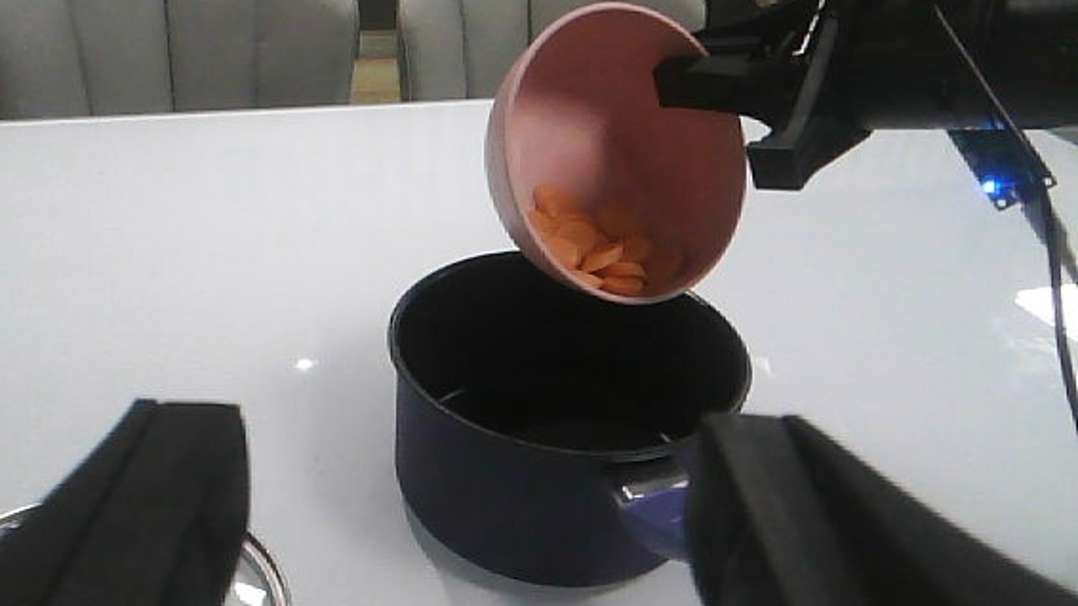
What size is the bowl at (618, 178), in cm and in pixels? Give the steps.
True span ≈ 12.5 cm
Opposite edges: (548, 30), (682, 291)
Span in the image = sqrt((682 - 548)^2 + (291 - 30)^2) = 293 px
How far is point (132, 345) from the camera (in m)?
0.56
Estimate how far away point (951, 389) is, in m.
0.57
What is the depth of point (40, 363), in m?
0.54
